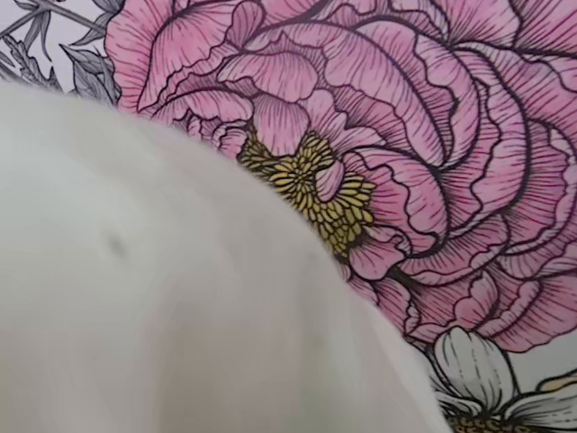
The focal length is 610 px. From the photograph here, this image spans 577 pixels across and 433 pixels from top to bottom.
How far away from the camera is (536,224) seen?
418 millimetres

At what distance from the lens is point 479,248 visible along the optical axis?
1.427 feet

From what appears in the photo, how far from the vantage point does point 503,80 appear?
390mm

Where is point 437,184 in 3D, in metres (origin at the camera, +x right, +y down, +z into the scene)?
(0.082, -0.016, 0.425)

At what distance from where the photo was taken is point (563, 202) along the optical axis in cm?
40.9

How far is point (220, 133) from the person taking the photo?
45.6 cm

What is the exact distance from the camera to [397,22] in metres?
0.391

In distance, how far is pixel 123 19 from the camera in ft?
1.436

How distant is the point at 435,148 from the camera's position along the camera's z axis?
0.416 m

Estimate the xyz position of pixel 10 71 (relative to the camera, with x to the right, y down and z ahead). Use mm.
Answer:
(-238, -120, 489)

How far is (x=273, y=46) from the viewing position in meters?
0.416

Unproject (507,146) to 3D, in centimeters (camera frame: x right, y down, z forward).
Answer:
(11.1, -3.4, 40.4)

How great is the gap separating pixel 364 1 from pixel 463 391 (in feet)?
0.855
